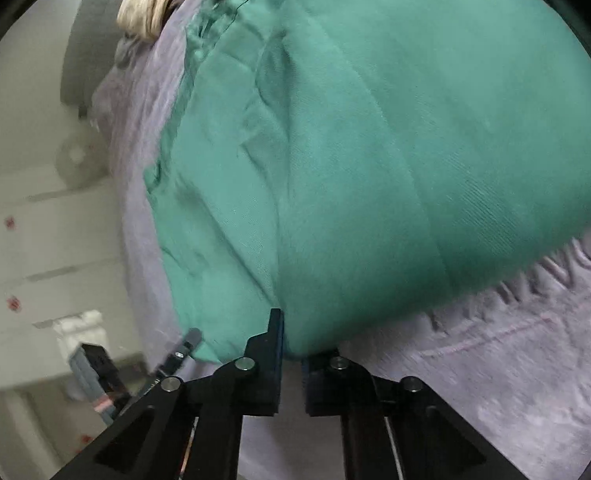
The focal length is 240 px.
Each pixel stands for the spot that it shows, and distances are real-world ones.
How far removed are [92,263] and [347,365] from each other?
7.025ft

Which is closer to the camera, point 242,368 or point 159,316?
point 242,368

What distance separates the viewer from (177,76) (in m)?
0.243

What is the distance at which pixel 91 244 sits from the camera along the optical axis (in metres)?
1.474

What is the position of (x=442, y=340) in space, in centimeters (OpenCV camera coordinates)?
(6.6, 4.3, 8.6)

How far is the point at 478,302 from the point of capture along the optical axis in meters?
0.074

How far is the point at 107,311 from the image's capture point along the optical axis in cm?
139.0

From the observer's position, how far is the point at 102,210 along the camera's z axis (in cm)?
162.2

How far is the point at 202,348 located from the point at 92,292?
186.9 centimetres

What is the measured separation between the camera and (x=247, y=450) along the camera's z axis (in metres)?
0.234

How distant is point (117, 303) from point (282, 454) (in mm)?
1919

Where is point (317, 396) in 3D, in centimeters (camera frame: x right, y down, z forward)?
(0.7, 5.0, 6.5)

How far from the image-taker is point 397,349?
0.337 ft

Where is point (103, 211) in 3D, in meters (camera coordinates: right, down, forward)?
(-1.685, -0.277, 1.627)

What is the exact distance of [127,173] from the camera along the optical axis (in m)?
0.502

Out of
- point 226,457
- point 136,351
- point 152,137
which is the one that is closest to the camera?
point 226,457

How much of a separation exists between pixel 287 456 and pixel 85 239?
2.160 metres

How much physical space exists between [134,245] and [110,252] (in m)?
1.612

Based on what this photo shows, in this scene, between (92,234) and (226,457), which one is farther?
(92,234)

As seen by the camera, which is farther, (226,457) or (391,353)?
(391,353)

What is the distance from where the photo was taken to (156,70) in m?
0.322

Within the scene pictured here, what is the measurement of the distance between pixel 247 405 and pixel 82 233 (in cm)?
223.6

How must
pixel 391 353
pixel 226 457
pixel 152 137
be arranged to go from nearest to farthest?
pixel 226 457 → pixel 391 353 → pixel 152 137
